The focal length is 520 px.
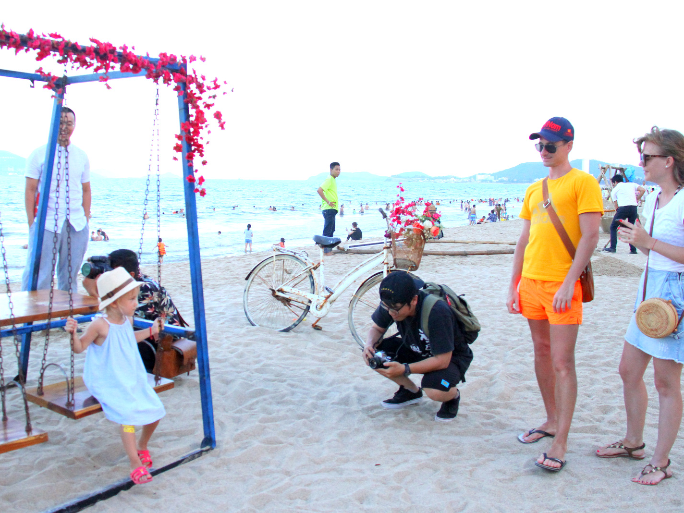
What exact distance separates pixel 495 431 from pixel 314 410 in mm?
1278

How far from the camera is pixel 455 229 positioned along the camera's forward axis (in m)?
22.7

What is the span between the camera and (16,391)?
4.11 meters

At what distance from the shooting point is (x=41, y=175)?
177 inches

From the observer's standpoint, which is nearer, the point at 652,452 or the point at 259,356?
the point at 652,452

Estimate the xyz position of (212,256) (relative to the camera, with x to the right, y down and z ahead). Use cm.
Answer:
(-439, 1, 1743)

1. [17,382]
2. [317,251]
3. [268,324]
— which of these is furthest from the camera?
[317,251]

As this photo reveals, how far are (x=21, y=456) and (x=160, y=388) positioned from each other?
93 cm

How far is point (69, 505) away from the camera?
8.39 feet

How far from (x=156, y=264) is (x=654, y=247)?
12653mm

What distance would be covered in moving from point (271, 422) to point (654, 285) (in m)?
2.53

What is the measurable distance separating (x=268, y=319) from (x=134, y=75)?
3.78 m

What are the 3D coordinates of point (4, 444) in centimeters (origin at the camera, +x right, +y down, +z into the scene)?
(-162, 90, 246)

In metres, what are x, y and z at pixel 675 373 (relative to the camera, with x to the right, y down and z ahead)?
(1.71, 0.60, 2.67)

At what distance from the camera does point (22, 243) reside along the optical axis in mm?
20657

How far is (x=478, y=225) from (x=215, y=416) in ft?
72.5

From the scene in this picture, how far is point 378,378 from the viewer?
4.49 meters

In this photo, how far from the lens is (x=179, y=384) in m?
4.27

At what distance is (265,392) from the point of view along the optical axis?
4.15 m

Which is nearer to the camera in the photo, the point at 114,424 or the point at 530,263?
the point at 530,263

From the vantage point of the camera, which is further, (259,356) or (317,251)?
(317,251)

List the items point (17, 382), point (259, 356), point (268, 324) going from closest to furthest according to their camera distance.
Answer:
point (17, 382), point (259, 356), point (268, 324)

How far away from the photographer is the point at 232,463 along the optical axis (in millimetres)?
3082
